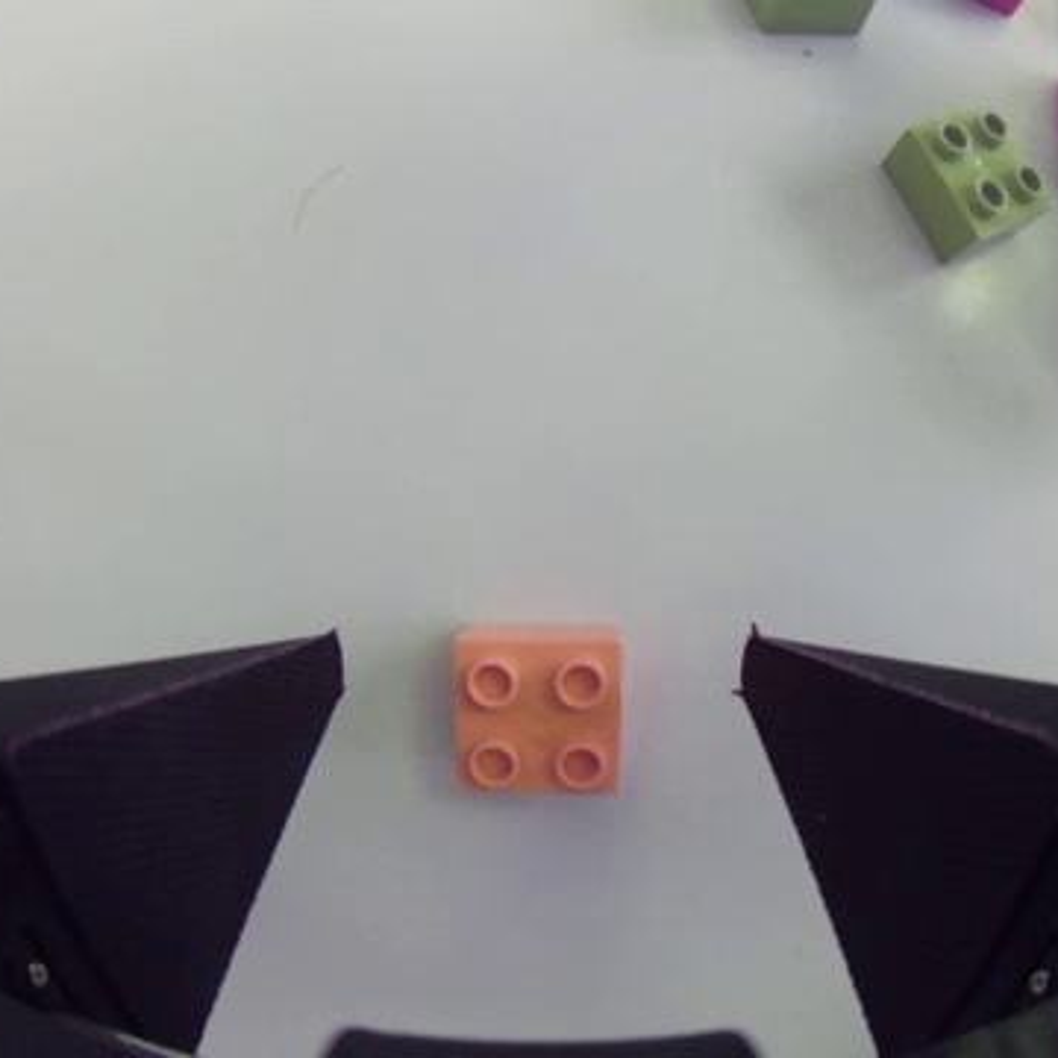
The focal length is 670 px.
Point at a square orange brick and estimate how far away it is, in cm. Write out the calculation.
Pixel: (539, 709)
Edges: (454, 708), (621, 708)
Size in pixels = 621 − 454 = 167 px
Physical size ≈ 3.1 cm
Distance from the camera = focal length × physical size / size in pixels = 670 × 3.1 / 167 = 12.4 cm
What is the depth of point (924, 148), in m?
0.12
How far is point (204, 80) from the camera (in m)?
0.16
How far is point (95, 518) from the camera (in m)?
0.15
